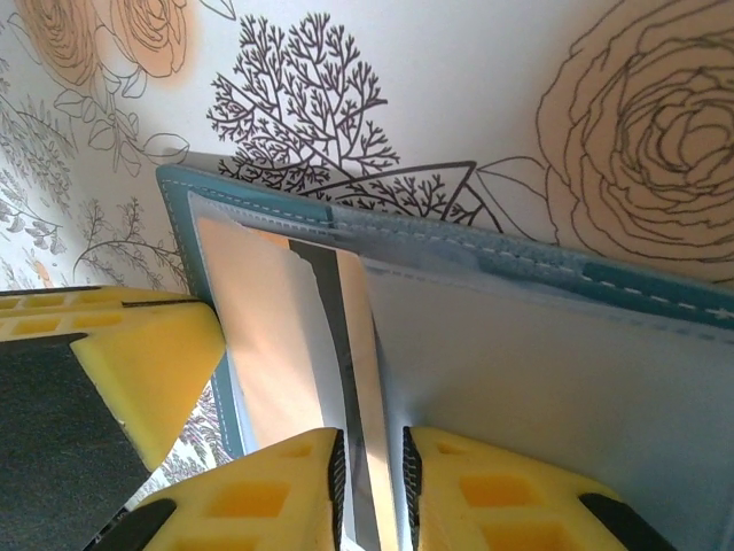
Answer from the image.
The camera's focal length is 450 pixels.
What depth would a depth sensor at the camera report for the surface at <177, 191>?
4.4 inches
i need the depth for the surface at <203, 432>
7.1 inches
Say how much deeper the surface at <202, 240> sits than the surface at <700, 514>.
1.9 inches
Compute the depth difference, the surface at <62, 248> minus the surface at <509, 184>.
4.6 inches
